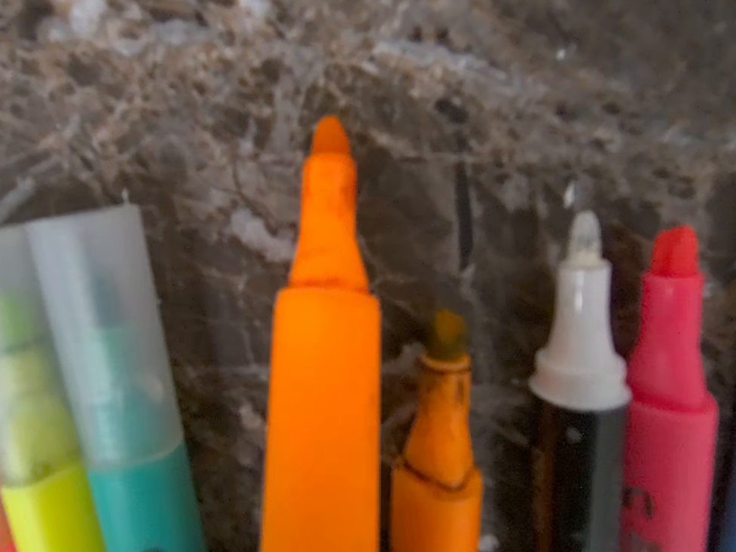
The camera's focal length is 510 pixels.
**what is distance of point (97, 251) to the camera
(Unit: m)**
Estimated at 0.069 meters.

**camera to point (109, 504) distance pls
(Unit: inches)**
The camera is 2.9 inches from point (109, 504).

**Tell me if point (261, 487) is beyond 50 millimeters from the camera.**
Yes.

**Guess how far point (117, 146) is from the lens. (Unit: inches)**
3.0 inches from the camera.

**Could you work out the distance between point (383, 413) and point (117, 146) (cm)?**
My estimate is 6.1 centimeters.

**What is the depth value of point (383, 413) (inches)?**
That's 3.6 inches.

